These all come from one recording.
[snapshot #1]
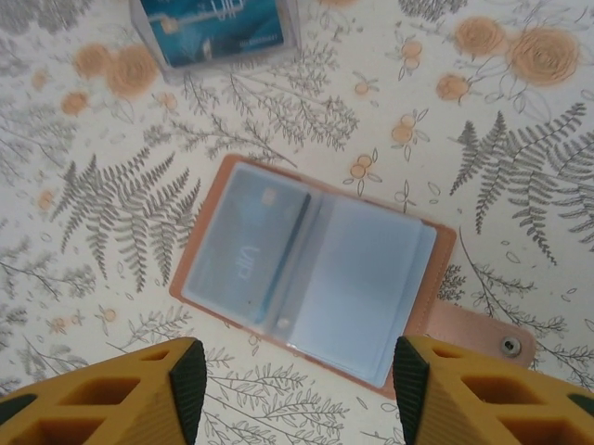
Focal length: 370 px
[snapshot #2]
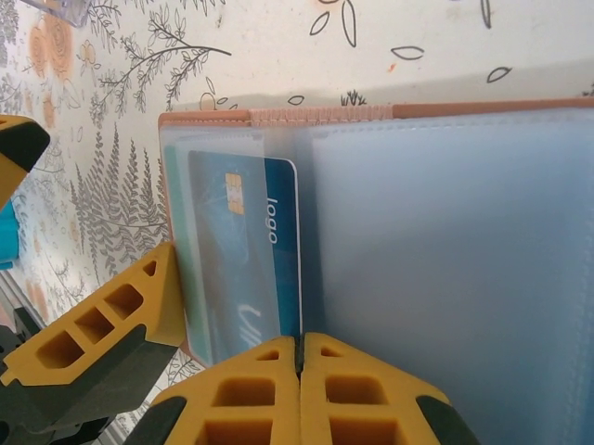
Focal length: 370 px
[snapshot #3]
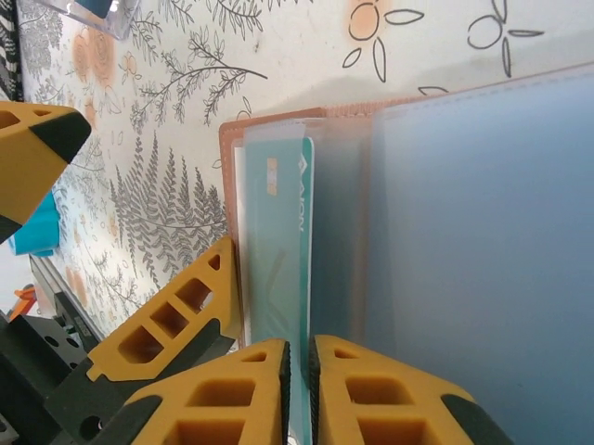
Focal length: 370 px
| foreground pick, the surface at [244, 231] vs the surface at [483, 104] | surface at [483, 104] |
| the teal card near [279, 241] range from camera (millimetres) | 112 |
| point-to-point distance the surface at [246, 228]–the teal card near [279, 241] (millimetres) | 23 |
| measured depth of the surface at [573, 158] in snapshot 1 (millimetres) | 214 |
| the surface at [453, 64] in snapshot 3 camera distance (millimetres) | 81 |
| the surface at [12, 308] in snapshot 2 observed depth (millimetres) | 467 |
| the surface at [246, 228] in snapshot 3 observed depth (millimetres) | 132 |
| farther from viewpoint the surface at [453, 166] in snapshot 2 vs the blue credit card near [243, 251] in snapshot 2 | blue credit card near [243, 251] in snapshot 2 |
